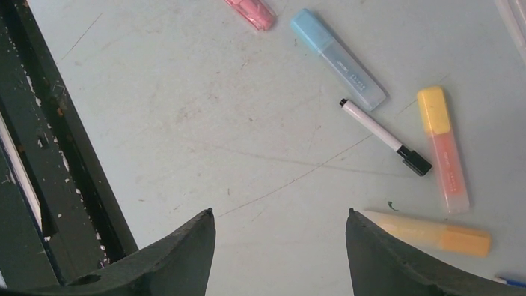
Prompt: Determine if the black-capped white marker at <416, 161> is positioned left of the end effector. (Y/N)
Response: N.

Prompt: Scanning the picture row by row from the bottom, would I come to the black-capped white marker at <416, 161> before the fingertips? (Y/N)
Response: N.

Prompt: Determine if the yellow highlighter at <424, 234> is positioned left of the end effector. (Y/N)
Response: N.

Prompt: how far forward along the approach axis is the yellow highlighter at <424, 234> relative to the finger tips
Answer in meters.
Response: ~0.063 meters.

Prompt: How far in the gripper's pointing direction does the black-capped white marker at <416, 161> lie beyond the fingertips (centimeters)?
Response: ~11.9 centimeters.

